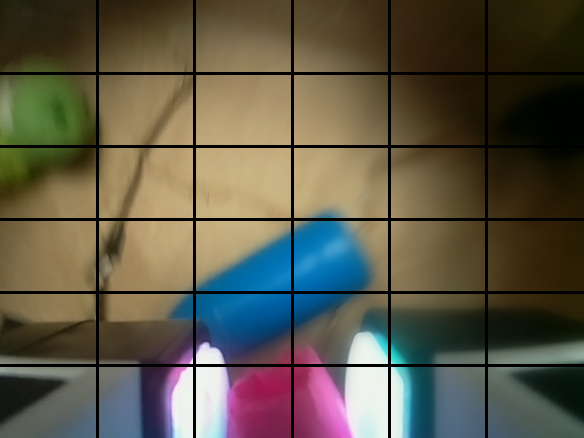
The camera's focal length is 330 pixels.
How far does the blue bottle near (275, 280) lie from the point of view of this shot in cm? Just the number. 11.5
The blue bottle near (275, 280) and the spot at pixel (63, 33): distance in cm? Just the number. 15.4
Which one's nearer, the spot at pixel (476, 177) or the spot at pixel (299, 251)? spot at pixel (299, 251)
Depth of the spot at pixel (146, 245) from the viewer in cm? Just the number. 14.1
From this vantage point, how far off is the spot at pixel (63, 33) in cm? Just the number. 14.3
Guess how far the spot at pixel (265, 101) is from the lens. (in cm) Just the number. 14.9
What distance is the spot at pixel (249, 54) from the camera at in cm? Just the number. 14.9
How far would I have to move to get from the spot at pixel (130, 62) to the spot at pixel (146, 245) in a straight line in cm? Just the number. 8.5
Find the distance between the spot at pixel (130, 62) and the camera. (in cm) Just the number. 14.5
